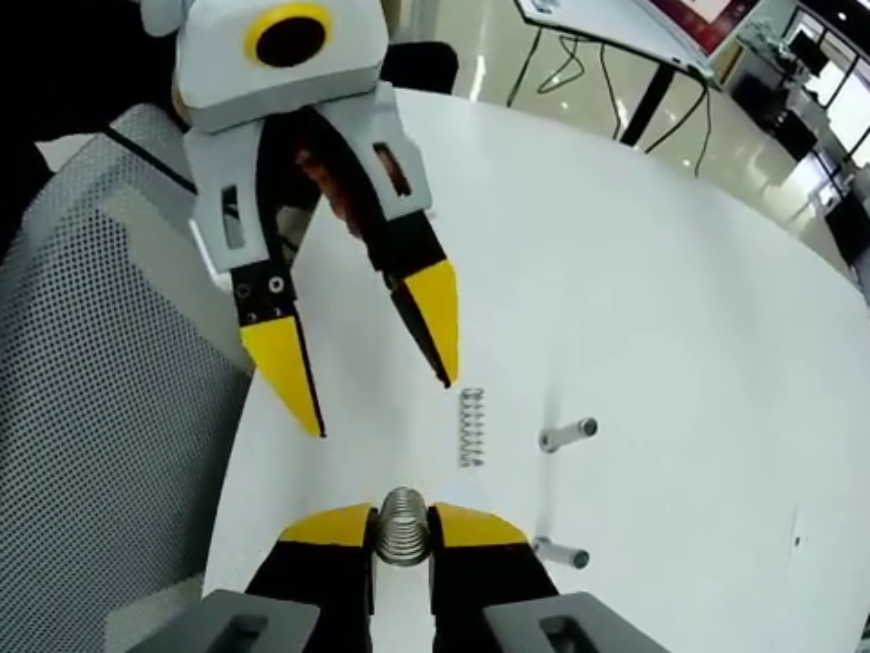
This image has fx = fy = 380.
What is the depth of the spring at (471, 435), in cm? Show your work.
Real size ≈ 5.2 cm
Endpoints: (471, 389), (471, 465)
Apparent size = 465 - 389 = 76 px
Depth = focal length * real size / apparent size = 380 * 5.2 / 76 = 26.0 cm
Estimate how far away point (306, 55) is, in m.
0.093
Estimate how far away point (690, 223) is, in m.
0.344
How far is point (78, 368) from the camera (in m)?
0.164
